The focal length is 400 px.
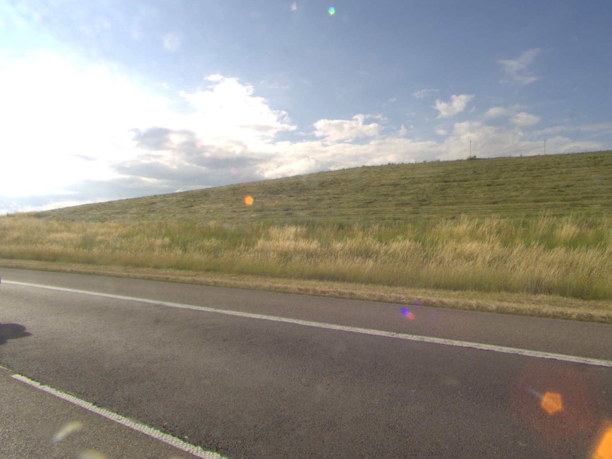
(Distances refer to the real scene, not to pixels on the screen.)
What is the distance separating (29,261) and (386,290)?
2293 cm

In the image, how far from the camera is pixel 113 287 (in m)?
12.2

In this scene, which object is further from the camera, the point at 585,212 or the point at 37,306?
the point at 585,212

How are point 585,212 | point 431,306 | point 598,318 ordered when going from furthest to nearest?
1. point 585,212
2. point 431,306
3. point 598,318

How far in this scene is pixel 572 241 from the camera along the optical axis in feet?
55.3

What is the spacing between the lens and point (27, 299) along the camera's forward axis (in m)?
9.68

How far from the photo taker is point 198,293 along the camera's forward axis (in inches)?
426

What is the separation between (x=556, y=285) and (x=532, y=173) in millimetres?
42195

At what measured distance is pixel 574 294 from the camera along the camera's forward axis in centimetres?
966

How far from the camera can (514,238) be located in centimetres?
1798

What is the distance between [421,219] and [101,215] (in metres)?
49.0

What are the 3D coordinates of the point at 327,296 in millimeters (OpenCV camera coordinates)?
(559, 1650, 10163)

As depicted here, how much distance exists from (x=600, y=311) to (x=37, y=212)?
8256cm

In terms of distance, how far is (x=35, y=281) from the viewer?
13.8 metres

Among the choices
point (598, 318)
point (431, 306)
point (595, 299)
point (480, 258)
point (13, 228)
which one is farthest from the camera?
point (13, 228)

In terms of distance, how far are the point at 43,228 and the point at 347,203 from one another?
34.2 meters

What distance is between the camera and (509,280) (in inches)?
425

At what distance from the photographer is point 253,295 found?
10.3 metres

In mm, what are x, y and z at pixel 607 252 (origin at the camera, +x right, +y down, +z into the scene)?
(10477, 786, 13438)

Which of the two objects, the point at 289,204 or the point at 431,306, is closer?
the point at 431,306

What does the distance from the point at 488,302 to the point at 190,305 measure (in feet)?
21.9

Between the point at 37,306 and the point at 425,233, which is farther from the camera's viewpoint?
the point at 425,233

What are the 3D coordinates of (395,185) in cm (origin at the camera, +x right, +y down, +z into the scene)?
(1205, -568, 5268)
